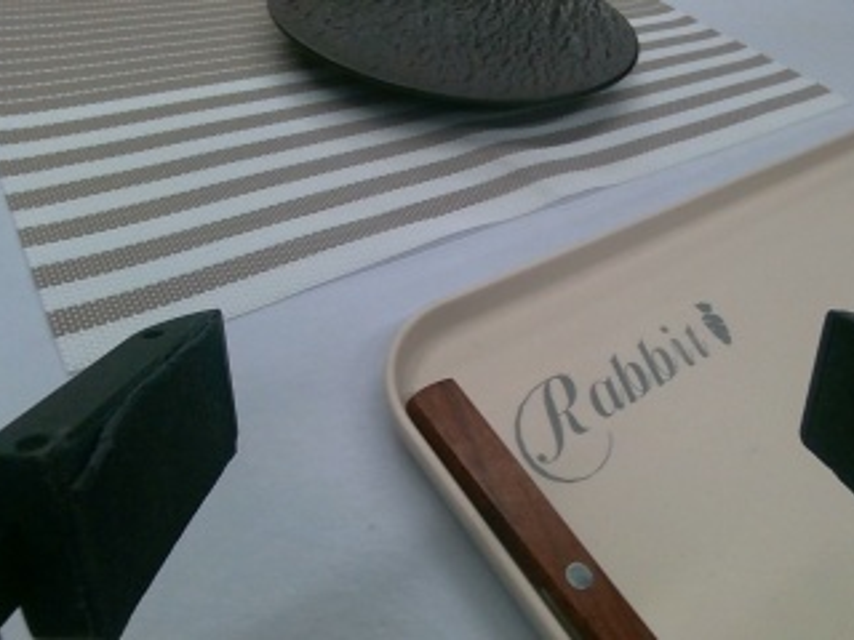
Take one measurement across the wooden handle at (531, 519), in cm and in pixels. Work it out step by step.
Actual size ~ 1.4 cm
Edges: (503, 541), (550, 505)
Size in pixels = sqrt((550 - 503)**2 + (541 - 505)**2) = 59 px
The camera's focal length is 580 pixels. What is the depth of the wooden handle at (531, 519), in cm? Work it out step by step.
Depth = focal length * actual size / size in pixels = 580 * 1.4 / 59 = 13.8 cm
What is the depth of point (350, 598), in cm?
13.5
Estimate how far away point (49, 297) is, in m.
0.182
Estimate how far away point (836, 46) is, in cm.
44.0
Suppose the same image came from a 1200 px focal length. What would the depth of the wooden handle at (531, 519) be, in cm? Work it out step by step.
Depth = focal length * actual size / size in pixels = 1200 * 1.4 / 59 = 28.5 cm
